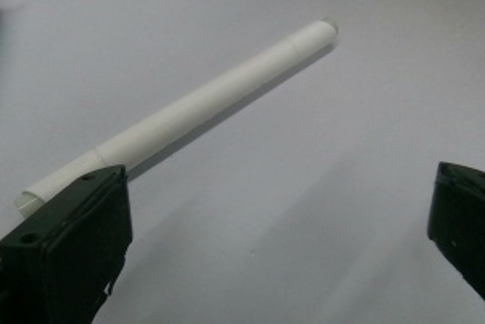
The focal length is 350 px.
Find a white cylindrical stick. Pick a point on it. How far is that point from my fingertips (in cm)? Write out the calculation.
Where the fingertips would meet: pixel (273, 183), depth ≈ 11.4 cm
White cylindrical stick: pixel (131, 147), depth ≈ 12.3 cm
Ahead = object depth - fingertip depth = 12.3 - 11.4 = 0.9 cm
Right of the fingertips ≈ -4.9 cm
Down from the fingertips ≈ -1.2 cm
Total distance = sqrt(ahead^2 + right^2 + down^2) = sqrt(0.9^2 + (-4.9)^2 + (-1.2)^2) = 5.1 cm
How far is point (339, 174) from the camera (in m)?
0.133
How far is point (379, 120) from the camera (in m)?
0.147
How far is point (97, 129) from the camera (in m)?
0.137
